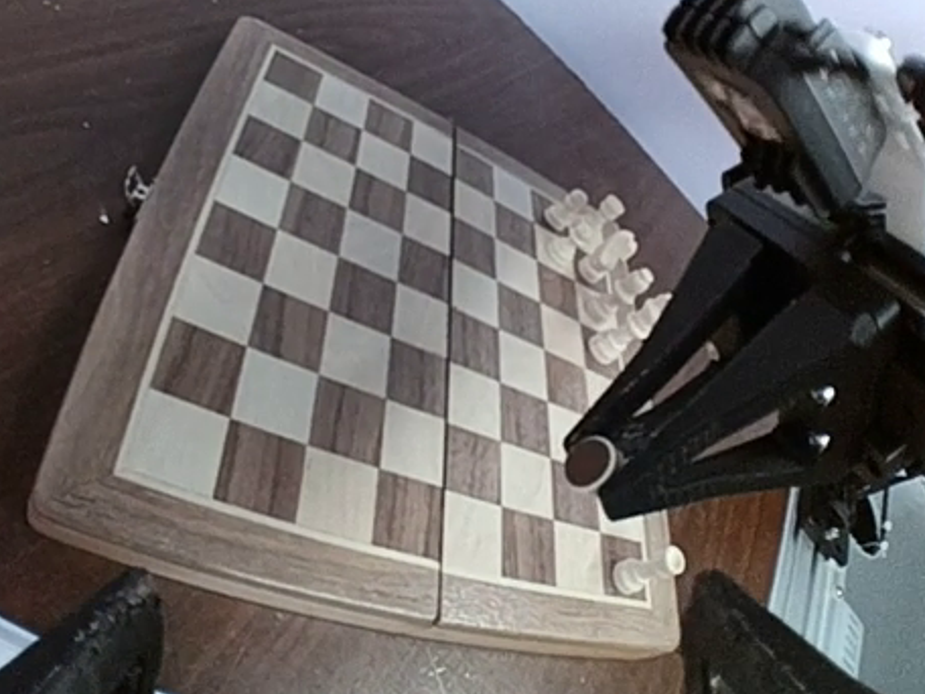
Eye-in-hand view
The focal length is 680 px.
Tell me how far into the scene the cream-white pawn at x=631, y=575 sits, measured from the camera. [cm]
27.5

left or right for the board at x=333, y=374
left

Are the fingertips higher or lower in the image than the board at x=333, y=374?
lower

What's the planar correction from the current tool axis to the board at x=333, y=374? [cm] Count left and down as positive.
3.5, 6.0

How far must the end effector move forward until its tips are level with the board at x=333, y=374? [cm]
15.7

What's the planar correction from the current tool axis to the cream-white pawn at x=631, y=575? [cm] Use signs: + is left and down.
-9.3, 15.4

